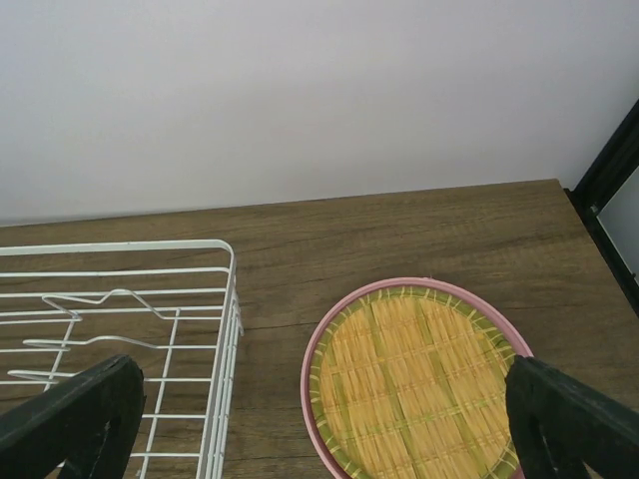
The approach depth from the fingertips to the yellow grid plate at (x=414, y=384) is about 18 cm.
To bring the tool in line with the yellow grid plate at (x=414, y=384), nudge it right.
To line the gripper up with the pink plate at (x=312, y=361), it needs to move 1 cm left.
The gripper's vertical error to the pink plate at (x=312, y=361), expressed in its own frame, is 17 cm down.
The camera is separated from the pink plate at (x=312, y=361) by 34 cm.
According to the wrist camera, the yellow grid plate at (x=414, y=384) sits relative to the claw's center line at 18 cm down.
